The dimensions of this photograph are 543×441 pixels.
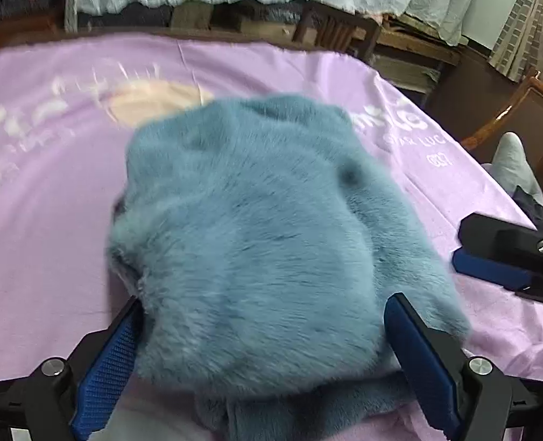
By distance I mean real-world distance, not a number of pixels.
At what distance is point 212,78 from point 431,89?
1573 millimetres

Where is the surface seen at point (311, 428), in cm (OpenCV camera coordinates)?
(1.9, 9.8, 13.4)

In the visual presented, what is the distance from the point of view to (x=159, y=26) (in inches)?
44.41

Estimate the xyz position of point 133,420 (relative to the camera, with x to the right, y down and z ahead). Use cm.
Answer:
(-7.2, 10.6, 14.1)

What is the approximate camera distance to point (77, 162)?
0.887 feet

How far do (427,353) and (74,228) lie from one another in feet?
0.789

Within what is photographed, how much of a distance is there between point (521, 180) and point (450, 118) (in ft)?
3.817

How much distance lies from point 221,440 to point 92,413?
107 millimetres

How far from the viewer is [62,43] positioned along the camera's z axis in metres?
0.497

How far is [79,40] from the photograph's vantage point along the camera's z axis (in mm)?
522

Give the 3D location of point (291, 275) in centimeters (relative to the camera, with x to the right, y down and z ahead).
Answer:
(0.7, 1.9, 11.2)

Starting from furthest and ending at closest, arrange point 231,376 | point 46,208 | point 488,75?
point 488,75 → point 46,208 → point 231,376

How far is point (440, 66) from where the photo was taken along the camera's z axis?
149.8 cm

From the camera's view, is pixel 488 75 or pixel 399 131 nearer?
pixel 399 131

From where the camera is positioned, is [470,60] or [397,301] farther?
[470,60]

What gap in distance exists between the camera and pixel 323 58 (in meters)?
0.700

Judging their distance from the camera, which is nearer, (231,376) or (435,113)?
(231,376)

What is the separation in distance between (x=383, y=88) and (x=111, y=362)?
0.730 metres

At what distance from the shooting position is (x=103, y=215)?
23.6 centimetres

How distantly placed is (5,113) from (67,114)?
103 millimetres

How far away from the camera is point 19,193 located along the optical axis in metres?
0.230

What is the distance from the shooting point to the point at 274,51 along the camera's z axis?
2.203 feet

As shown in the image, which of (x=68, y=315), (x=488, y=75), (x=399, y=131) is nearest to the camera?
(x=68, y=315)
